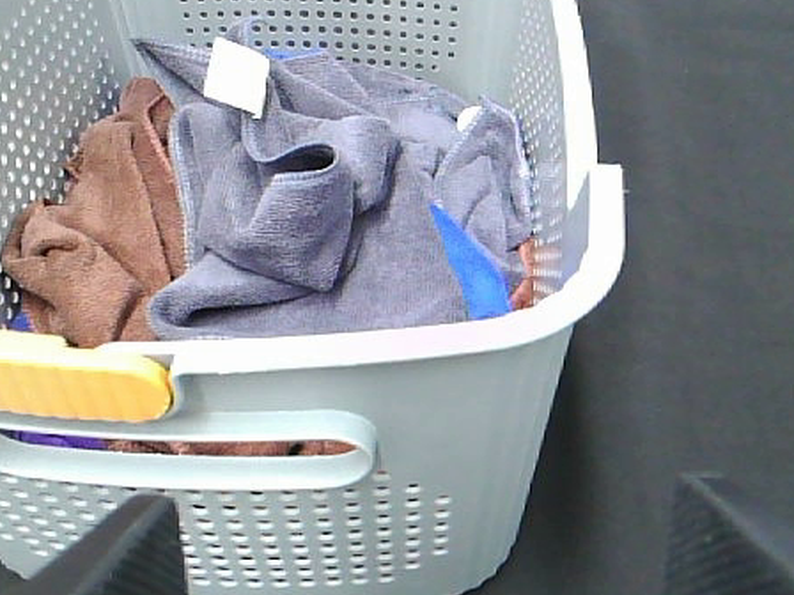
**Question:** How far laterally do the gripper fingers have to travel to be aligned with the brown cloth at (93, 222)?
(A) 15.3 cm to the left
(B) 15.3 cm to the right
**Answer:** (A) 15.3 cm to the left

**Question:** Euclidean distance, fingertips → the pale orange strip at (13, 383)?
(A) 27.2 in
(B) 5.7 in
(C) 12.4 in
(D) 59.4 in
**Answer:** (B) 5.7 in

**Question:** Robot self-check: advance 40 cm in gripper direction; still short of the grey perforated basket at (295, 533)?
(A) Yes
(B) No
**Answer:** (B) No

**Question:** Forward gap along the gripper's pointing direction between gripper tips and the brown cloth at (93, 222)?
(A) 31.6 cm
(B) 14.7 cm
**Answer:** (A) 31.6 cm

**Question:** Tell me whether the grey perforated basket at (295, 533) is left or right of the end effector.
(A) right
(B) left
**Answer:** (B) left

